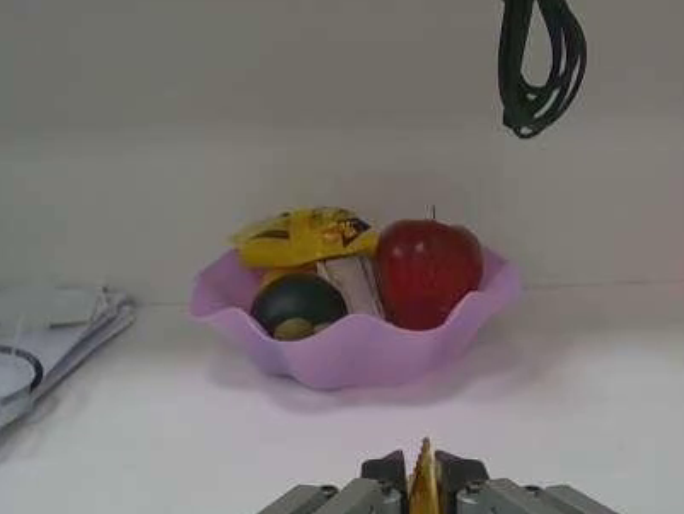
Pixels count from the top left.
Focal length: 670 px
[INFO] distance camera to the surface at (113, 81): 0.532 metres
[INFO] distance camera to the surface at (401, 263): 0.437 metres
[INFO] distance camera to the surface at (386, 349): 0.369 metres
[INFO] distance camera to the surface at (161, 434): 0.367 metres
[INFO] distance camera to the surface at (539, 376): 0.407 metres
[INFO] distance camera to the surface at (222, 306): 0.454 metres
